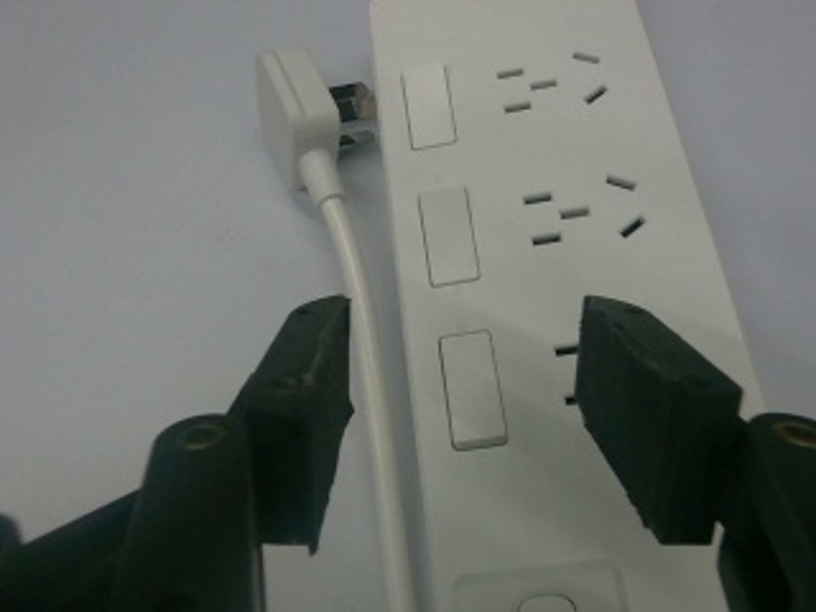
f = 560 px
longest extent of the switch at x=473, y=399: 29 mm
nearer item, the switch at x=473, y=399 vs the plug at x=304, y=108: The switch
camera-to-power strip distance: 155 mm
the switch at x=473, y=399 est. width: 13 mm
